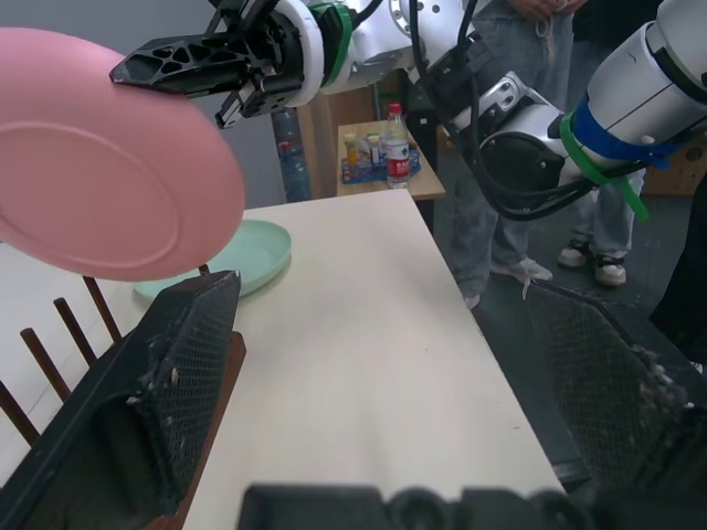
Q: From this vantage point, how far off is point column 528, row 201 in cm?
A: It's roughly 32.2 cm from the lens.
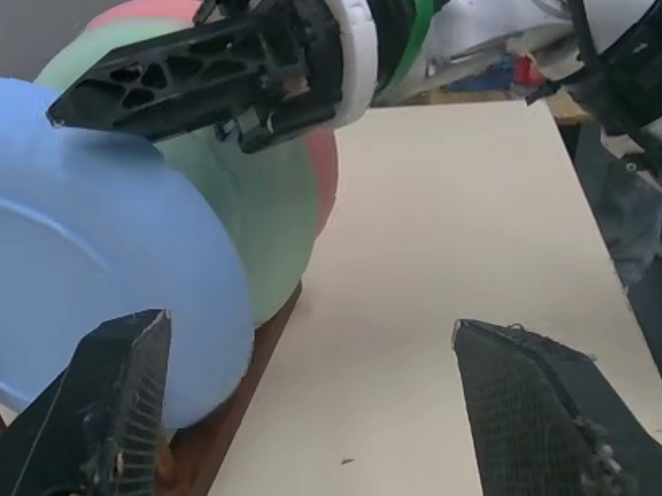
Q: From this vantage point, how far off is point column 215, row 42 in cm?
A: It's roughly 20.3 cm from the lens.
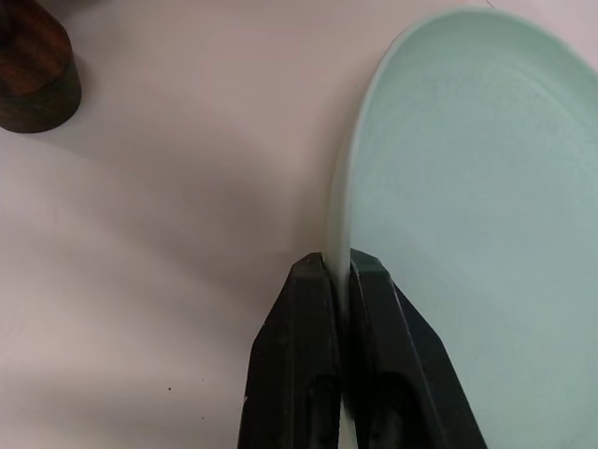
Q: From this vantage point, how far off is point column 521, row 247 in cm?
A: It's roughly 14.1 cm from the lens.
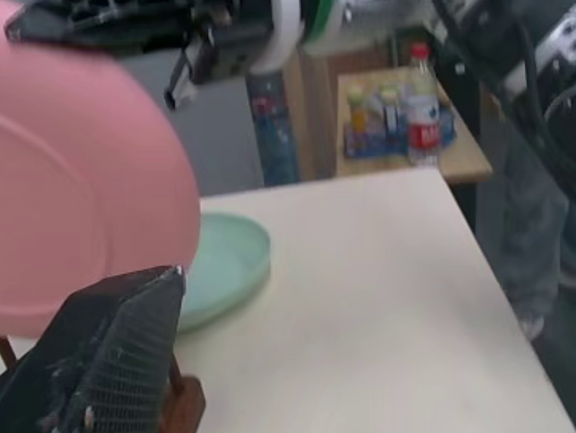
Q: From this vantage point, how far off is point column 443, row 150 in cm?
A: It's roughly 116.8 cm from the lens.
